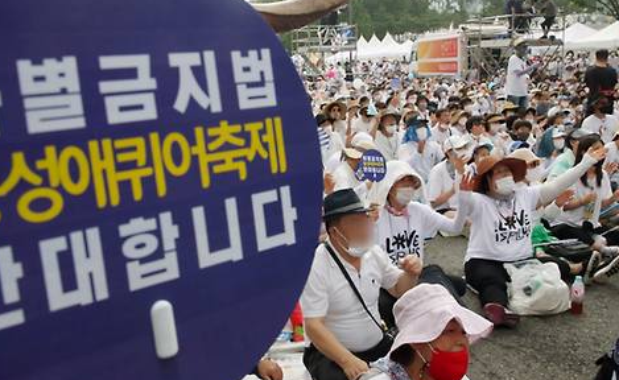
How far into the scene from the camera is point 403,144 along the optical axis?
9.75m

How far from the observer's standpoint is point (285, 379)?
3.90m

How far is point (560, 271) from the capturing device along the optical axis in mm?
5852

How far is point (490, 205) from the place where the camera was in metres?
5.42

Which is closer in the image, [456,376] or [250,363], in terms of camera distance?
[250,363]

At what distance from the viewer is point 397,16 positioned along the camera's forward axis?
68.3 m

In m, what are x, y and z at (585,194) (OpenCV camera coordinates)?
(3.11, 0.05, 6.92)

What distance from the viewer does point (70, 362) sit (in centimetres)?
92

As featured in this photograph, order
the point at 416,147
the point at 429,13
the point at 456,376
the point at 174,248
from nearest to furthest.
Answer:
1. the point at 174,248
2. the point at 456,376
3. the point at 416,147
4. the point at 429,13

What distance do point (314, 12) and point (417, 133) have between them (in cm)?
793

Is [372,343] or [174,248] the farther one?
[372,343]

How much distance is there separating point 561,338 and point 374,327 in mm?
2164

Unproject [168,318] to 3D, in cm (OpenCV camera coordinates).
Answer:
(-23, 21, 100)

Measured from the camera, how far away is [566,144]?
802cm

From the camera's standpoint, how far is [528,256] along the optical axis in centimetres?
574

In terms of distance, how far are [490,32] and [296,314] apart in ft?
73.1

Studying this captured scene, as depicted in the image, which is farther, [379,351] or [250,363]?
[379,351]

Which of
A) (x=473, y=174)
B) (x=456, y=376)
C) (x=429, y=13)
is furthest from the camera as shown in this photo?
(x=429, y=13)

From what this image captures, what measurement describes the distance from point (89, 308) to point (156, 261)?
13cm

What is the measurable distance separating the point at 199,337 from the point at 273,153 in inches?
14.3

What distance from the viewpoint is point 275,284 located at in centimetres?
116

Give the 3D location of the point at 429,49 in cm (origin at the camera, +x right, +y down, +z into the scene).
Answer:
(521, -611, 2628)

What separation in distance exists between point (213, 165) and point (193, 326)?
28 centimetres
